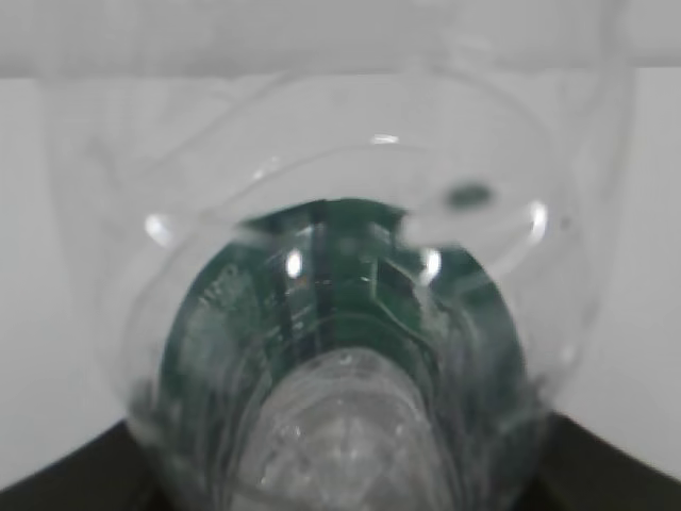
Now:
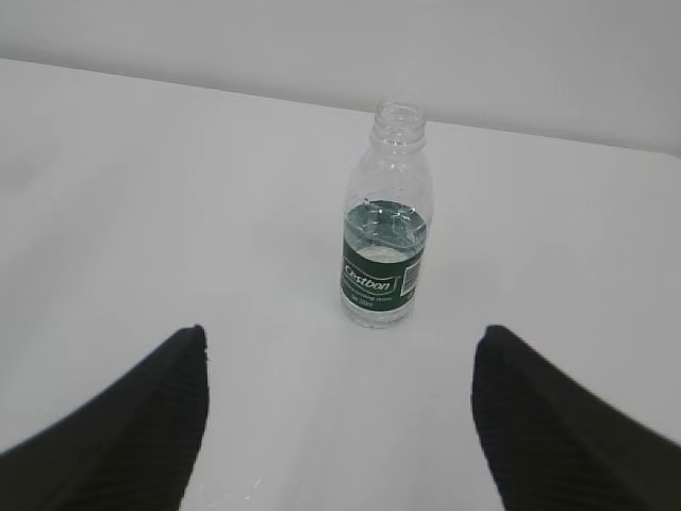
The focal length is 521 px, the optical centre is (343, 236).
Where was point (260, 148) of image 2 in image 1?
[31, 160]
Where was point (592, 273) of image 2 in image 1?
out of view
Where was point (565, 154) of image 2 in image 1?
[612, 82]
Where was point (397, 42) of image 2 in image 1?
out of view
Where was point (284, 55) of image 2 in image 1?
out of view
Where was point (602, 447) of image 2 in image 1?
on the gripper
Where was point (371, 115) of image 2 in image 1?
[258, 75]
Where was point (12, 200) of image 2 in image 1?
out of view
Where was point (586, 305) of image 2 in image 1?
out of view
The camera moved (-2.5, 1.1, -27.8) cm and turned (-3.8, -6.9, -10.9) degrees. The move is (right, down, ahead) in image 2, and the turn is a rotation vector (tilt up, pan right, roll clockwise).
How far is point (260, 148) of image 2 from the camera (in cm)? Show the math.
In image 1: (31, 160)
Lens distortion: small
Without the rotation = (31, 160) rotated by (3.8, 6.9, 10.9) degrees = (128, 81)
Parallax in x = 128 - 260 = -132 px
Pixels from centre = 128 - 343 = -215 px
Depth = (focal length * move right - pixels from centre * move ahead) / parallax = (521 * (-2.5) - (-215) * (-27.8)) / (-132) = (-1302.5 - 5977) / (-132) = -7279.5 / (-132) = 55.1 cm
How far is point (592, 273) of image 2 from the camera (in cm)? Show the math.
In image 1: out of view, so can't triangulate
Depth by eye: about 44.7 cm
